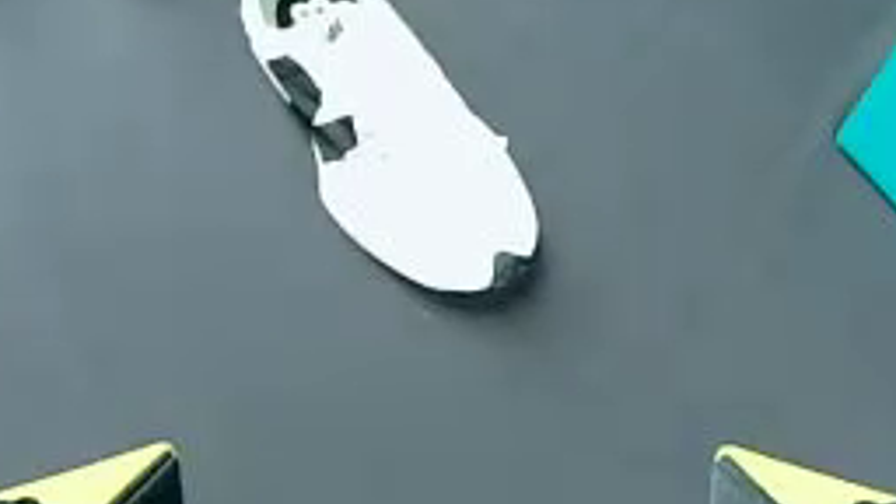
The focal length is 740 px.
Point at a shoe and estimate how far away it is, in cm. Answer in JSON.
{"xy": [421, 187], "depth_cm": 43.4}
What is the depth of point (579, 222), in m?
0.469
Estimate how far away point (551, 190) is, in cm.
48.0
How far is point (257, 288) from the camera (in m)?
0.480
